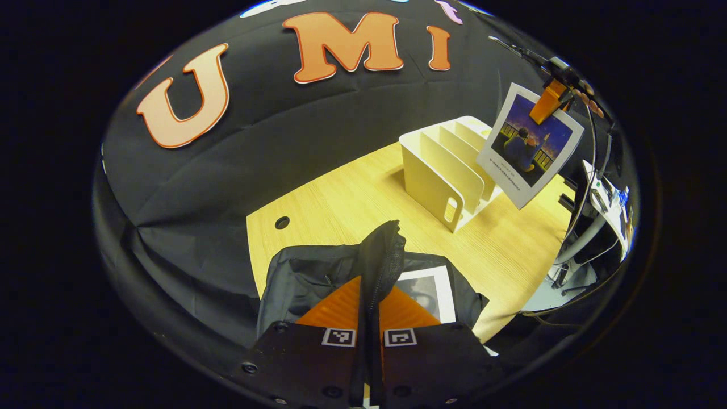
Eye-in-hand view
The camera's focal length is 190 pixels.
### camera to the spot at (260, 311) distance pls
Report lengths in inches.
10.2 in.

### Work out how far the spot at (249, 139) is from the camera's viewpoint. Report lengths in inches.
16.2 in.

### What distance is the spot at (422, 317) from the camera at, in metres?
0.080 m.

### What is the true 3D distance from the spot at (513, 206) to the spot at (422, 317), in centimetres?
56.0 cm.

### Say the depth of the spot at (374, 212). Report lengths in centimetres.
51.6 cm.

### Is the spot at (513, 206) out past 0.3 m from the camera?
Yes.

